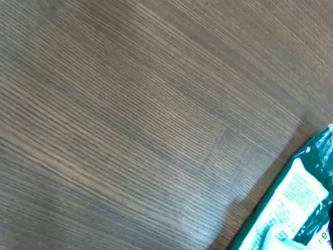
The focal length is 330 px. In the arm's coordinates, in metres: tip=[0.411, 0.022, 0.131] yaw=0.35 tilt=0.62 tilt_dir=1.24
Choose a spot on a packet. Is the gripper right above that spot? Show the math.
Packet: at (290, 209)
Where the gripper would land: (74, 148)
Gap right in the image ≈ 0.191 m
Gap up in the image ≈ -0.064 m
Image right, in the arm's axes = (cos(yaw), sin(yaw)) = (cos(0.35), sin(0.35)) = (0.939, 0.343)
Image up, in the arm's axes = (-sin(yaw), cos(yaw)) = (-0.343, 0.939)
Move = gap right · image right + gap up · image up = 0.191 · (0.939, 0.343) + (-0.064) · (-0.343, 0.939) = (0.201, 0.005) m
Target = tip + move = (0.411, 0.022) + (0.201, 0.005) = (0.612, 0.027) m
Length of the move = √(0.201² + 0.005²) = 0.201 m
Lined up (within 0.02 m)? 0.201 ≥ 0.02, so no
